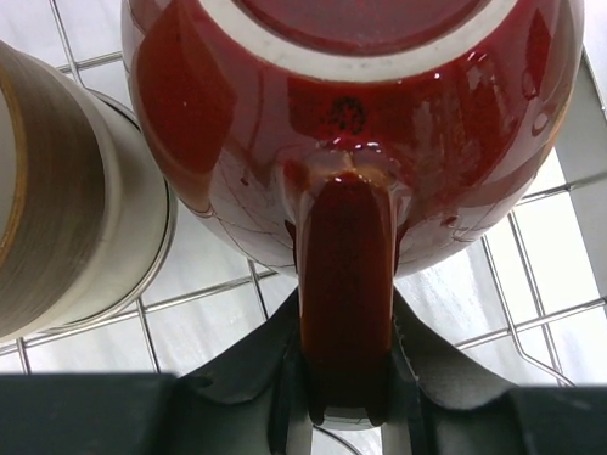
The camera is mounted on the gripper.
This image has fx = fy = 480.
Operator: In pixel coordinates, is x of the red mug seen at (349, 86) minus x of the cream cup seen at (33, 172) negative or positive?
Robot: Positive.
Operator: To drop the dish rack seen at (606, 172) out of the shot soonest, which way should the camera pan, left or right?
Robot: Left.
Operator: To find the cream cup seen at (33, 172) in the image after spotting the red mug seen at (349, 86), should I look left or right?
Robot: Left.
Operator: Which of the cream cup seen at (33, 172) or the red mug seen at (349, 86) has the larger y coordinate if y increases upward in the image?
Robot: The red mug.
